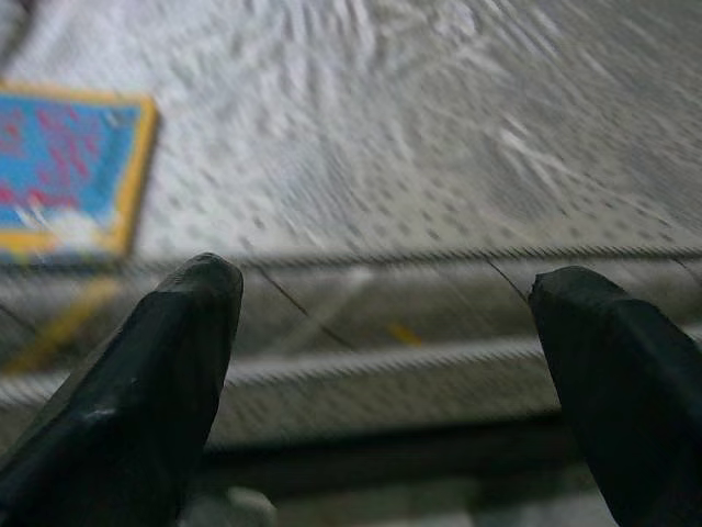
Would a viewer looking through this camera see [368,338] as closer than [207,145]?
Yes

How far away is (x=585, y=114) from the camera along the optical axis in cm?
44.5

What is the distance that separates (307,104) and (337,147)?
0.215 ft

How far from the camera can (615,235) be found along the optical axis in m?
0.33

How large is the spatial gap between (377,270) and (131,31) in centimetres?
37.0

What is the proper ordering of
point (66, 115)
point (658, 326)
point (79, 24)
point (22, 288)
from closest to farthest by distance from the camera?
point (658, 326) → point (22, 288) → point (66, 115) → point (79, 24)

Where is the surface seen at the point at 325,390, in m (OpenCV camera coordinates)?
(-0.020, 0.097, 0.330)

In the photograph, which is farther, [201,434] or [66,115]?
[66,115]

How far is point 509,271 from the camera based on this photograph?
30.1cm

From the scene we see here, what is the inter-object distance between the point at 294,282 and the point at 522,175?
21.3 cm

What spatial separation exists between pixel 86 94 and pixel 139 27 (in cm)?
15.2

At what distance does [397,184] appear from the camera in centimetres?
33.7

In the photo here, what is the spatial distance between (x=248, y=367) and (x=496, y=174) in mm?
241

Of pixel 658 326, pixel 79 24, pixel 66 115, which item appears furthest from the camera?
pixel 79 24

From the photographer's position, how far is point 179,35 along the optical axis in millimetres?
452

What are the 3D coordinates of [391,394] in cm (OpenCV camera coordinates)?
(3.1, 10.8, 35.7)

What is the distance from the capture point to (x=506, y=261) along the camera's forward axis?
0.30 m

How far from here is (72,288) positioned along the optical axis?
0.821 feet

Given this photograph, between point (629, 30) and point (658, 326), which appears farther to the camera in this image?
point (629, 30)

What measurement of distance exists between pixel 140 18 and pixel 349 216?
1.153 ft

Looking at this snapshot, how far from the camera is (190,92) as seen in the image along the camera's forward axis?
0.39 meters

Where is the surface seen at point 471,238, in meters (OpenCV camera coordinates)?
(0.082, -0.014, 0.308)

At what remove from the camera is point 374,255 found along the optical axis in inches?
11.36
